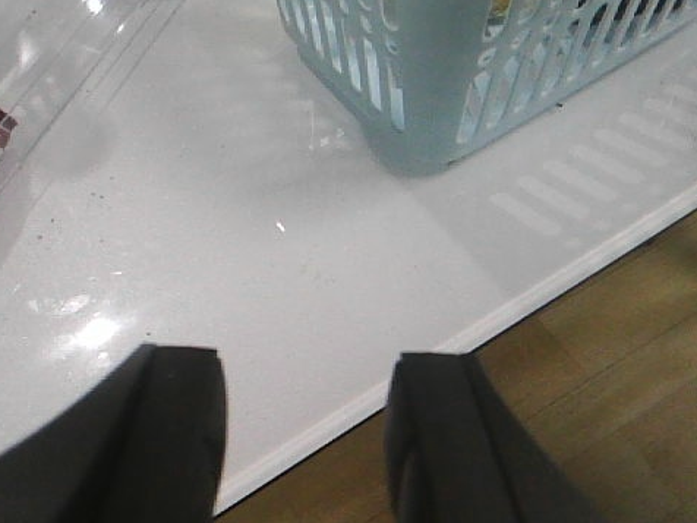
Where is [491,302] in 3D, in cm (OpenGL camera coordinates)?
(7.2, -2.1, -37.0)

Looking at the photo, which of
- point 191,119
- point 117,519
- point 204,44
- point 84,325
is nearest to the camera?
point 117,519

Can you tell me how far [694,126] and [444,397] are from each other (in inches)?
15.07

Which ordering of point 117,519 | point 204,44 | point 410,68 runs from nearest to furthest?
point 117,519 < point 410,68 < point 204,44

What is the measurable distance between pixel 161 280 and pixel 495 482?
31.9cm

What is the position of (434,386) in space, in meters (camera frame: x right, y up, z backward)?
(0.012, -0.018, -0.105)

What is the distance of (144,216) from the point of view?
1.323ft

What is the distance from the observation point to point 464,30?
0.31 m

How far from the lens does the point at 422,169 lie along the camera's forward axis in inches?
16.23

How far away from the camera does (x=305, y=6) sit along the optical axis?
40.2 cm

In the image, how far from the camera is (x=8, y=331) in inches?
14.47

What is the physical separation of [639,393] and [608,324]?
12.0 centimetres

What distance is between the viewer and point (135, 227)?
0.40m

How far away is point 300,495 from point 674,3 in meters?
0.87

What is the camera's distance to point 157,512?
0.08 metres

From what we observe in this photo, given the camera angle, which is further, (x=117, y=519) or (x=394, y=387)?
(x=394, y=387)

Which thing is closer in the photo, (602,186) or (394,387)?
(394,387)

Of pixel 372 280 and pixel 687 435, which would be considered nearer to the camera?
pixel 372 280

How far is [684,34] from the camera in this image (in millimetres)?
461

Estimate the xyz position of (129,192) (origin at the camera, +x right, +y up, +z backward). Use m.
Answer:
(-0.128, 0.040, -0.413)

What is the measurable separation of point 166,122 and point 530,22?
0.23 m

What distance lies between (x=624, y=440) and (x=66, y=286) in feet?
3.15

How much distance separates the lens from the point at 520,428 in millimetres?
97
